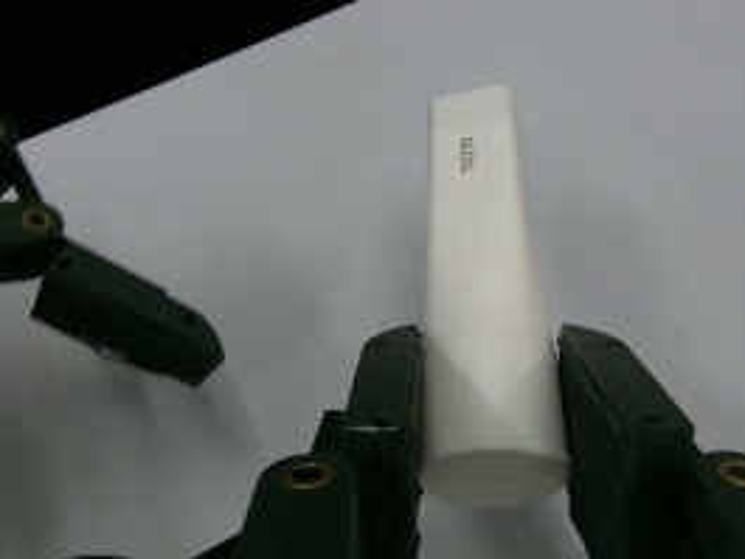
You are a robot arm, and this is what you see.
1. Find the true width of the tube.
about 1.7 centimeters
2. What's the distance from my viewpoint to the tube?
about 8.7 centimeters
